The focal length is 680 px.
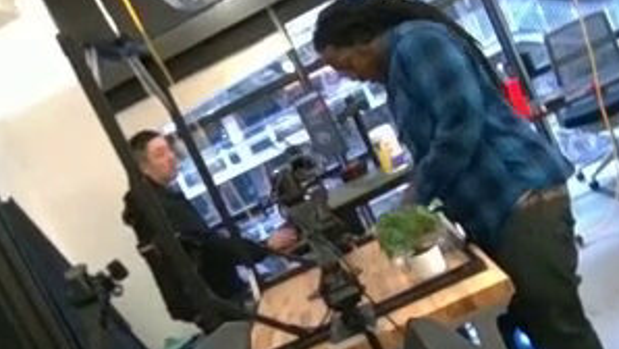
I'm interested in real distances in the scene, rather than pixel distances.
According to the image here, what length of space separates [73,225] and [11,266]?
435.8cm

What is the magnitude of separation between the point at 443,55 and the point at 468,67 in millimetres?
78

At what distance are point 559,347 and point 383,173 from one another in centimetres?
155.7

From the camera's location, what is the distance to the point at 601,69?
4.901 m

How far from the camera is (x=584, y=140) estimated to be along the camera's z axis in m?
4.922

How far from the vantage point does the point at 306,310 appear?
2.124 metres

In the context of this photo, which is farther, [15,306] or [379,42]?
[379,42]

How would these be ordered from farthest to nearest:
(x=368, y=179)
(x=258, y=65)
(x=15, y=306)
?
(x=258, y=65), (x=368, y=179), (x=15, y=306)

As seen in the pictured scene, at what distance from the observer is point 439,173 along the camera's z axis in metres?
1.906

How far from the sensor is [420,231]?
1.987 m

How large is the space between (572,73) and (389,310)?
3.666 metres

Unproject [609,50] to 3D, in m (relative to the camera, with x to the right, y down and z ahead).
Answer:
(2.075, -0.845, 4.886)

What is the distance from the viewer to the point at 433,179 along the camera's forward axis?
1.926 m

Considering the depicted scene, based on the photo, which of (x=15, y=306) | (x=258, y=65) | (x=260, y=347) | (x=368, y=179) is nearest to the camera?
(x=15, y=306)

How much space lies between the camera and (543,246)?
1812 mm

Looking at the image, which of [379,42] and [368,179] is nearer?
[379,42]

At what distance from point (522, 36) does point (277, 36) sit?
1763mm

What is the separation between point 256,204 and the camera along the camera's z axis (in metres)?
5.211

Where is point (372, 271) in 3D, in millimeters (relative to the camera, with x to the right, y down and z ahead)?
(205, 317, 2210)

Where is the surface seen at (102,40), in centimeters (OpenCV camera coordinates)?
(-65.8, -42.2, 217.1)

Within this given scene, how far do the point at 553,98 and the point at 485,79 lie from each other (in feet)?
10.388

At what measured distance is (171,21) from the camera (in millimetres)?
5276
